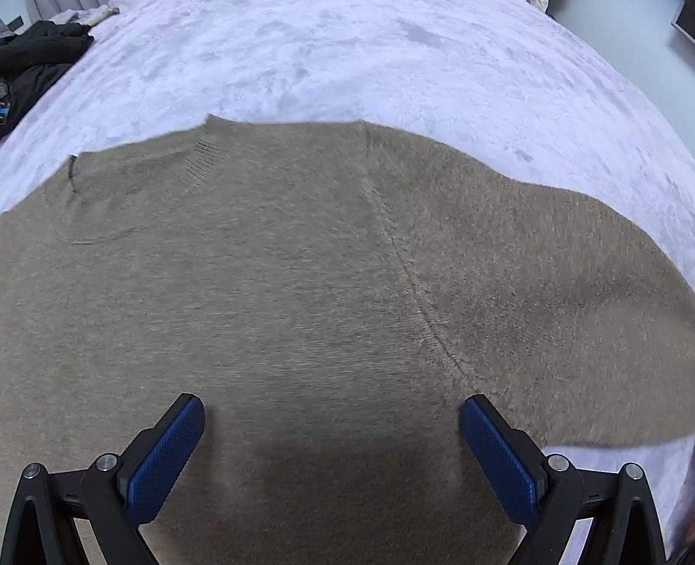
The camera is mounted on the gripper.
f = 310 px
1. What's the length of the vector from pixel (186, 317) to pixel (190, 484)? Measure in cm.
7.5cm
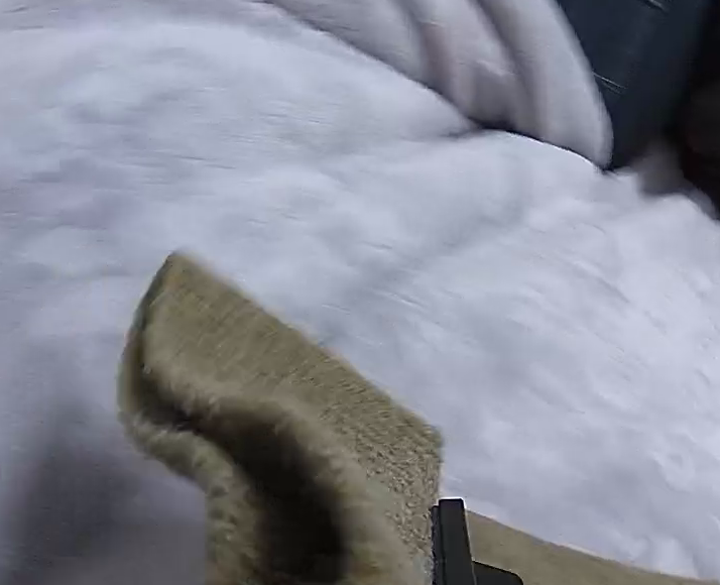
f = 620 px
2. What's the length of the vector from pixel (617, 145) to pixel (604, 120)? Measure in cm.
2.6cm
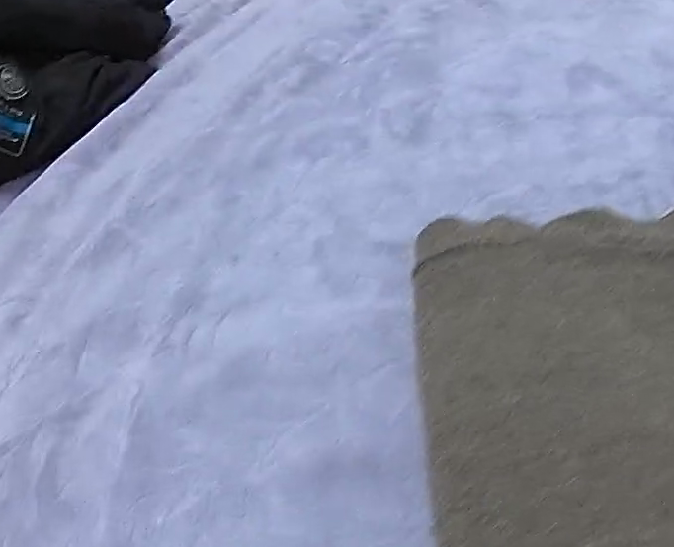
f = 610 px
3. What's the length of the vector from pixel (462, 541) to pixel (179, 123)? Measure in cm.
40.1cm
